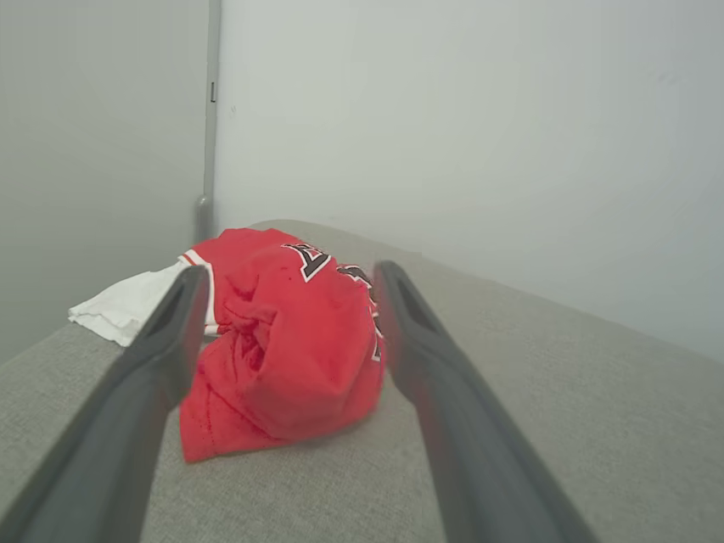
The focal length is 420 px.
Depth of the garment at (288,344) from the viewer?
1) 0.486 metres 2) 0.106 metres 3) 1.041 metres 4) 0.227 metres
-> 4) 0.227 metres
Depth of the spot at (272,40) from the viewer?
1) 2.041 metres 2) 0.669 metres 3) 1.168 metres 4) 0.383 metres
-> 2) 0.669 metres
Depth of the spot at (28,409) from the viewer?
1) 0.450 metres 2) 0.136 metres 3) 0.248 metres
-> 3) 0.248 metres
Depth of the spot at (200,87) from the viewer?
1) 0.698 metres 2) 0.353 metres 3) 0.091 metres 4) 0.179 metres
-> 1) 0.698 metres
